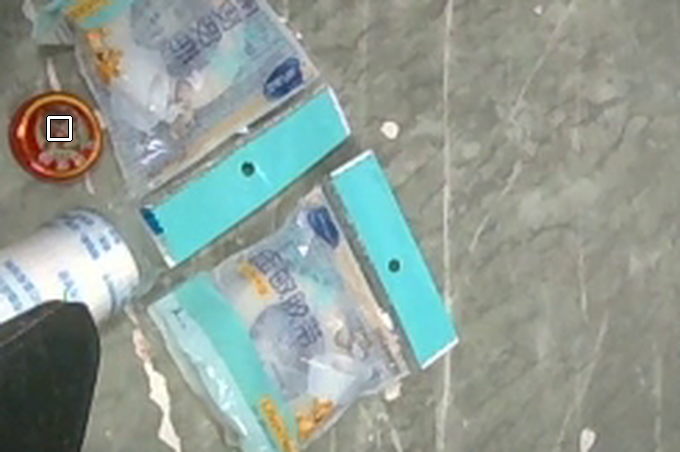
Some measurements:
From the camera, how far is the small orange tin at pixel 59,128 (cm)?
31.3 cm

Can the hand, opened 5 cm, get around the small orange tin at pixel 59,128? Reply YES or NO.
YES

